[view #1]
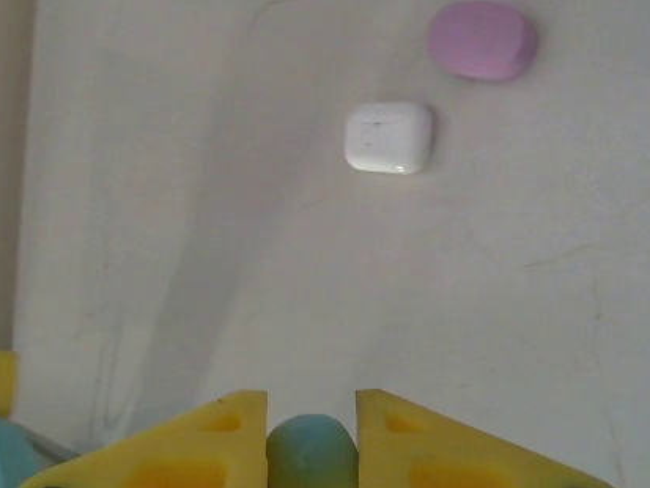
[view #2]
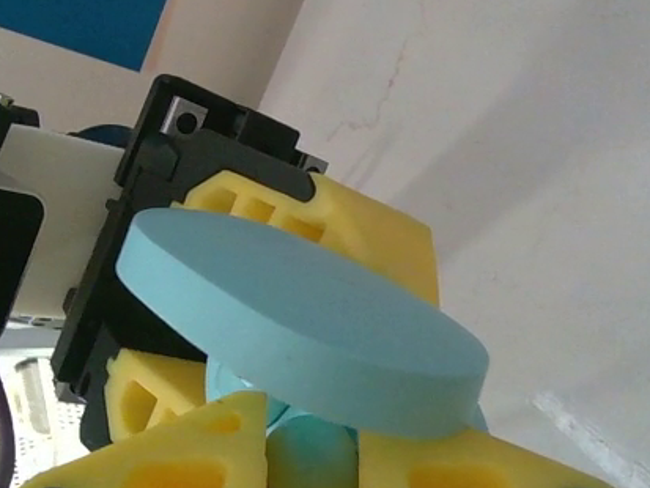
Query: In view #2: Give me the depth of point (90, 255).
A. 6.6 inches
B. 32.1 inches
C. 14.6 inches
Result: A. 6.6 inches
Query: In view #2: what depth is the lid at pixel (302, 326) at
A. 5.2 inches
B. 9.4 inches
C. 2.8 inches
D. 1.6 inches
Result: C. 2.8 inches
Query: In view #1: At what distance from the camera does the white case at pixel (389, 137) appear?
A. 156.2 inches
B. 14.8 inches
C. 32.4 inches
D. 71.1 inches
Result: B. 14.8 inches
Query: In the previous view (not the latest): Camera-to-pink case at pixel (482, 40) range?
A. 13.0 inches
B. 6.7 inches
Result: A. 13.0 inches
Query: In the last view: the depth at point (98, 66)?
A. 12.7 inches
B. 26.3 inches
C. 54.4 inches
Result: B. 26.3 inches
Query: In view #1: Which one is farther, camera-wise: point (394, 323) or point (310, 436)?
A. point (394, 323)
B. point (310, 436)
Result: A. point (394, 323)
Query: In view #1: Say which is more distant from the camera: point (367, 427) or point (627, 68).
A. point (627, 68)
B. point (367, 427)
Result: A. point (627, 68)
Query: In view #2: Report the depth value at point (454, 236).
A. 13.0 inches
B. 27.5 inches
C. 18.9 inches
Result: C. 18.9 inches
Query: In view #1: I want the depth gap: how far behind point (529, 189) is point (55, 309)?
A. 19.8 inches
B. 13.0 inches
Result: B. 13.0 inches
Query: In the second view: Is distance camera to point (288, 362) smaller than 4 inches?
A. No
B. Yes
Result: B. Yes
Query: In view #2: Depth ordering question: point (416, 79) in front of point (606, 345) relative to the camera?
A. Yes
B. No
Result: B. No
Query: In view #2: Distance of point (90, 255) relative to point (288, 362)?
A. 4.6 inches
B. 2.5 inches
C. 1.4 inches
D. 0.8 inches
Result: A. 4.6 inches
